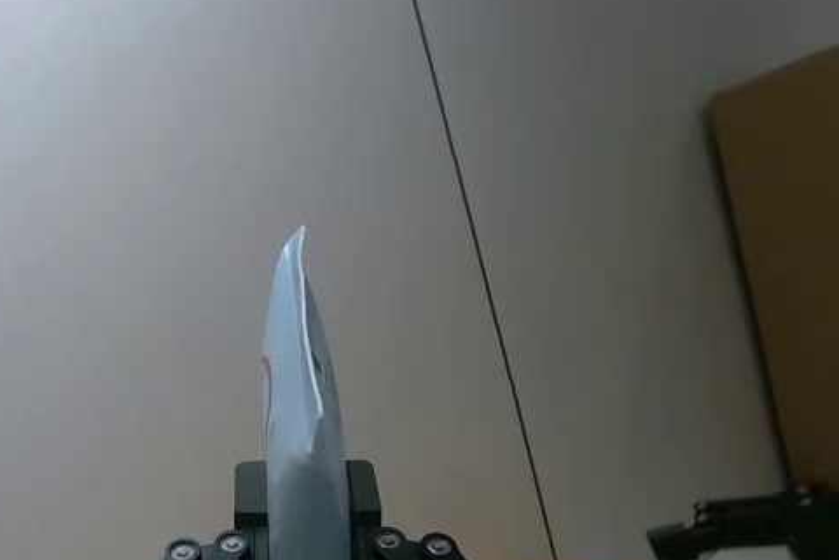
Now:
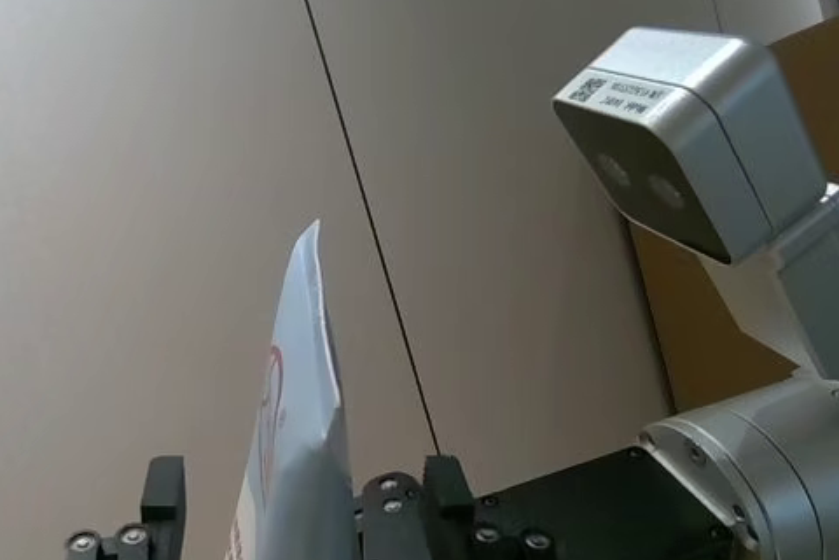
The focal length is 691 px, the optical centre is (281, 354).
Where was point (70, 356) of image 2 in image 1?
[174, 317]
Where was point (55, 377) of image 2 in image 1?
[159, 336]
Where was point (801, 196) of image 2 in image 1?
out of view
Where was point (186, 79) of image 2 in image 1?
[290, 53]
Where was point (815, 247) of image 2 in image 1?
out of view
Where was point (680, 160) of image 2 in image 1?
out of view
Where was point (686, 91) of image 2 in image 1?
out of view
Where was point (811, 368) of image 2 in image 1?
out of view
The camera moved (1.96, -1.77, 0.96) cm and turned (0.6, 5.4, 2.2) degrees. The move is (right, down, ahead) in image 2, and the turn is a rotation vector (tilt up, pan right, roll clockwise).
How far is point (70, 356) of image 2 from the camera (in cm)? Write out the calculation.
Same point in image 1: (174, 317)
Lens distortion: small
With the camera's turn undone = (174, 317) rotated by (-0.6, -5.4, -2.2) degrees = (105, 329)
Shift in x = 105 - 70 = 35 px
Pixels from centre = 105 - 281 = -176 px
Depth = (focal length * move right - pixels from centre * move ahead) / shift = (691 * 1.96 - (-176) * 0.96) / 35 = (1354.36 - (-168.96)) / 35 = 1523.32 / 35 = 43.5 cm
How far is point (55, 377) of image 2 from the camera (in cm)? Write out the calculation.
Same point in image 1: (159, 336)
Lens distortion: small
With the camera's turn undone = (159, 336) rotated by (-0.6, -5.4, -2.2) degrees = (90, 349)
Shift in x = 90 - 55 = 35 px
Pixels from centre = 90 - 281 = -191 px
Depth = (focal length * move right - pixels from centre * move ahead) / shift = (691 * 1.96 - (-191) * 0.96) / 35 = (1354.36 - (-183.36)) / 35 = 1537.72 / 35 = 43.9 cm
